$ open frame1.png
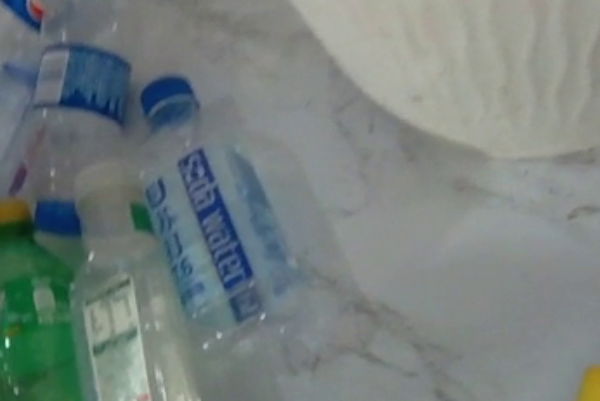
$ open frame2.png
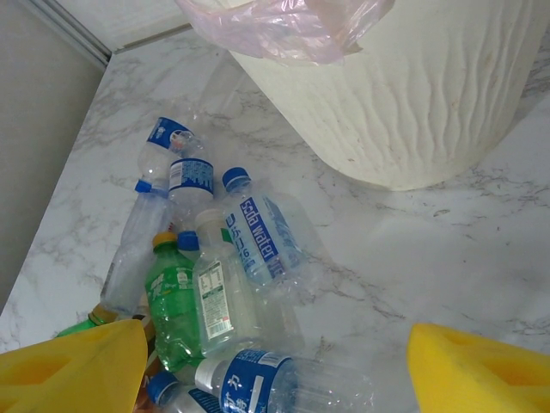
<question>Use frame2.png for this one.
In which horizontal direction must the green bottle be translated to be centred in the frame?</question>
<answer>right</answer>
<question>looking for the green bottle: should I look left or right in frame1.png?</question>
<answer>left</answer>
